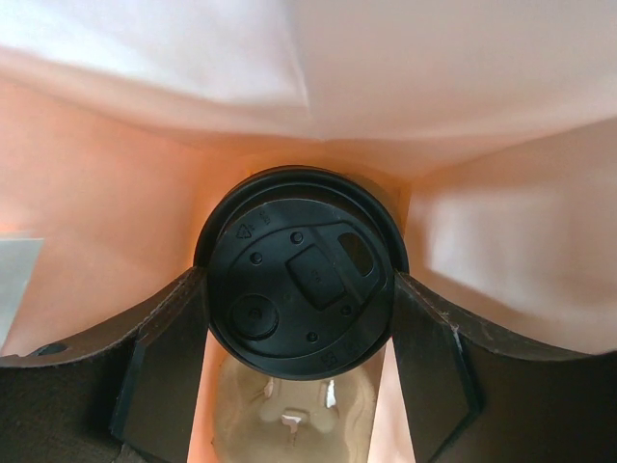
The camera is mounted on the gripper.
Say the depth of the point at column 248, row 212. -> 0.135 metres
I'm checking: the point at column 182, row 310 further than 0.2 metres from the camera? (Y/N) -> N
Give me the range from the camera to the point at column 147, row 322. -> 0.091 metres
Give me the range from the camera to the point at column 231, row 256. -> 0.139 metres
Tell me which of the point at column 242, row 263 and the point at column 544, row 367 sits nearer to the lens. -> the point at column 544, row 367
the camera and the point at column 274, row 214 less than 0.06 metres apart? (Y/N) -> N
